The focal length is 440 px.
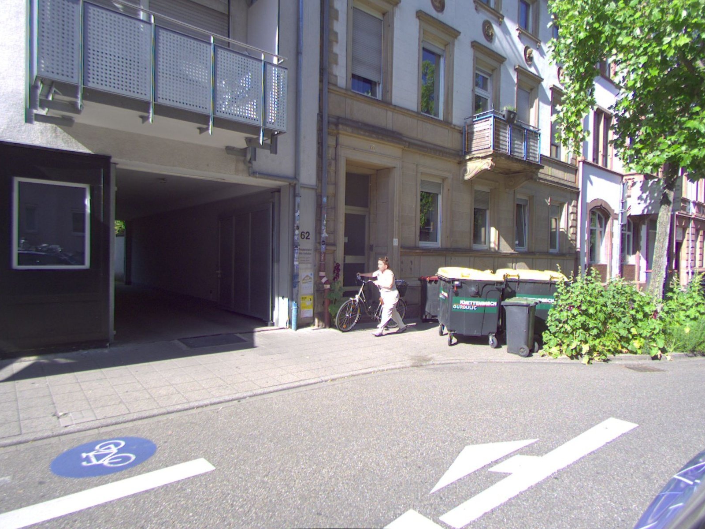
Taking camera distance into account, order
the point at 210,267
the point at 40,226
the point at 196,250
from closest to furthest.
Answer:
the point at 40,226
the point at 210,267
the point at 196,250

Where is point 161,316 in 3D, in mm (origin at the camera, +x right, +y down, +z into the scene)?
(-4250, 1118, 9574)

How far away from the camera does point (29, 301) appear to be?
5.81 metres

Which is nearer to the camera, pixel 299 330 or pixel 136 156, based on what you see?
pixel 136 156

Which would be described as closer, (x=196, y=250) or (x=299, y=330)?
(x=299, y=330)

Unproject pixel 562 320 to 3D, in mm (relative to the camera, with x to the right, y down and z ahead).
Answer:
(3586, 914, 7629)

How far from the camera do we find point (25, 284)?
5776 millimetres

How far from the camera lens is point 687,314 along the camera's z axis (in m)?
8.27

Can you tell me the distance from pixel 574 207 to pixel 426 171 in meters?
8.21

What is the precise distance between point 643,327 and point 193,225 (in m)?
11.3

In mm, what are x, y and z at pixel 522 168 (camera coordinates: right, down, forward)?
(5013, -2742, 13077)

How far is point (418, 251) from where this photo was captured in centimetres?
1096

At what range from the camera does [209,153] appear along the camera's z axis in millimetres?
7454

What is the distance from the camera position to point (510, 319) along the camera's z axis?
302 inches

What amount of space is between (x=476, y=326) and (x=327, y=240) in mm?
3363

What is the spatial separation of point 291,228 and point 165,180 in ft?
11.3

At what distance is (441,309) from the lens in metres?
8.81

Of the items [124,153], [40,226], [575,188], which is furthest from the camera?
[575,188]

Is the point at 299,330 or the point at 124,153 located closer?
the point at 124,153

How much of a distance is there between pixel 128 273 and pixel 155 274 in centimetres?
371

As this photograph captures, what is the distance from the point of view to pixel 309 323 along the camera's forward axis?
29.2 ft

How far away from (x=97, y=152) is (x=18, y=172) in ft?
3.39

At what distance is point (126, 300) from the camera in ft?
41.3
